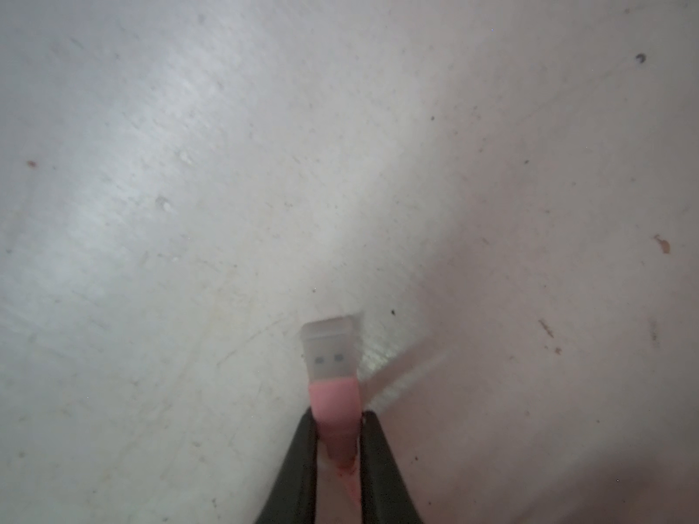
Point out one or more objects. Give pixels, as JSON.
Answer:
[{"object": "pink USB plug", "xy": [330, 359]}]

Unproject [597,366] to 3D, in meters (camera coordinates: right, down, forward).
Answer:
(0.100, 0.040, 0.123)

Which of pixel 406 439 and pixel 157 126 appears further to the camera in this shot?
pixel 406 439

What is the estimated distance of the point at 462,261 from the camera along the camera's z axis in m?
0.10

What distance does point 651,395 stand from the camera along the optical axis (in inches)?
5.23

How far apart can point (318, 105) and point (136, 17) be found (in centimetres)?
4.6

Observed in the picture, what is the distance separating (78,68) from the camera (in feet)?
0.22

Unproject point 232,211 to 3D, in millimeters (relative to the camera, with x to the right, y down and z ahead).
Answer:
(-33, -13, 80)

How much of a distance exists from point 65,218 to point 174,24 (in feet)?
0.17

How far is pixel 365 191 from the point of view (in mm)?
88

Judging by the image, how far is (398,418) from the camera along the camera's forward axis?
0.11 m

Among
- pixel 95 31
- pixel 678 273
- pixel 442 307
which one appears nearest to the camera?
pixel 95 31

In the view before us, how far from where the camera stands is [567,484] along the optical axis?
0.13 metres

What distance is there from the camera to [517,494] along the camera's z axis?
12.6 centimetres

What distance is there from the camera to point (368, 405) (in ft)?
0.33

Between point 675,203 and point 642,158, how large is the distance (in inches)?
0.96

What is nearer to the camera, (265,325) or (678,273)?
(265,325)

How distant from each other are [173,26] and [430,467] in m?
0.15
